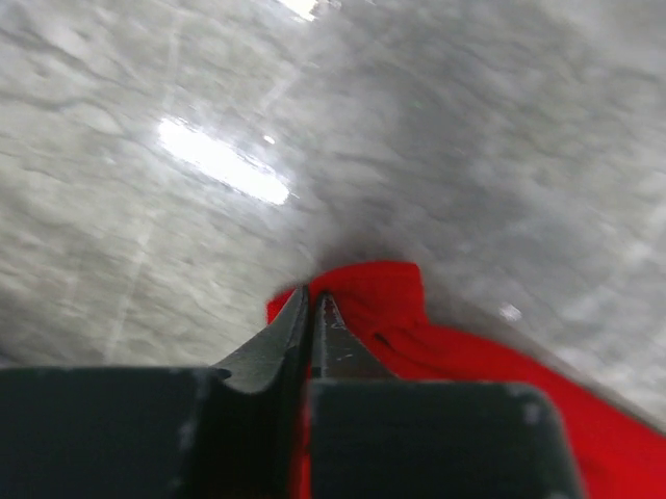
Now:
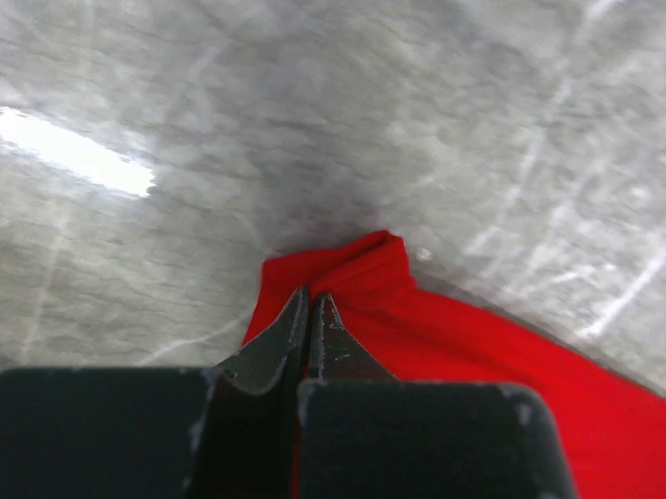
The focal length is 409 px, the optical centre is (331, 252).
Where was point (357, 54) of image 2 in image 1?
[438, 85]
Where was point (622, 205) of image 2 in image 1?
out of view
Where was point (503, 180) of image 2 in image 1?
[623, 235]
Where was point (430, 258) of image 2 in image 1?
[518, 317]
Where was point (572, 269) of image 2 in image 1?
out of view
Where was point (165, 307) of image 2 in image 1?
[228, 328]
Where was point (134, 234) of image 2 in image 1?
[204, 256]
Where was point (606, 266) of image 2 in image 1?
out of view
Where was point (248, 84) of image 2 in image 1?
[316, 117]
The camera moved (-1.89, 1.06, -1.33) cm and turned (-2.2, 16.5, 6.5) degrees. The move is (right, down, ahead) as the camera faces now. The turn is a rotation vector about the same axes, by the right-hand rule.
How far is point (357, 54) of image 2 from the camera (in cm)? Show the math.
Same point in image 1: (438, 85)
Lens distortion: small
Without the rotation = (438, 85) rotated by (2.2, -16.5, -6.5) degrees = (299, 67)
Disparity in x = 299 - 357 = -58 px
Pixels from centre = 299 - 331 = -32 px
Depth = (focal length · move right - pixels from centre · move ahead) / disparity = (409 · (-1.89) - (-32) · (-1.33)) / (-58) = (-773.01 - 42.56) / (-58) = -815.57 / (-58) = 14.1 cm
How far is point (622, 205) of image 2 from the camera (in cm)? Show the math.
Same point in image 1: out of view, so can't triangulate
Depth by eye ≈ 20.6 cm
